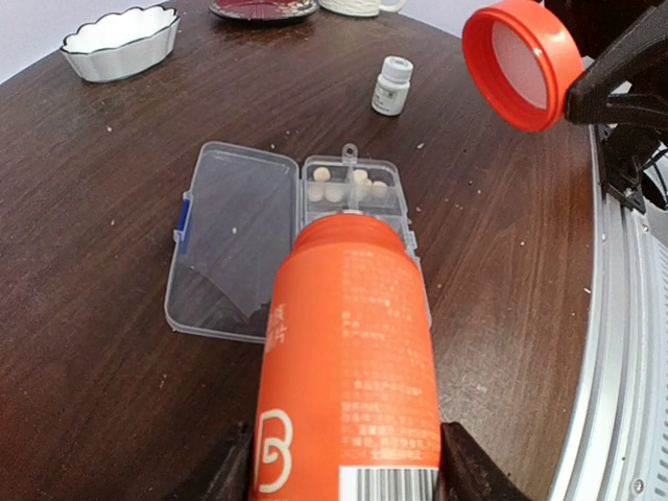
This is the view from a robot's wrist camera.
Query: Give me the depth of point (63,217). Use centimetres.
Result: 19.1
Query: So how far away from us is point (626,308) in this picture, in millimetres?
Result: 230
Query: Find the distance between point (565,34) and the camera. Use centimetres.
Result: 8.4
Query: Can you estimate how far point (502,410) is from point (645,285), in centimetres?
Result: 21.8
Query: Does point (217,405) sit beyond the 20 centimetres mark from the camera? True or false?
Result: False
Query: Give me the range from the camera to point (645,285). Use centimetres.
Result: 24.7
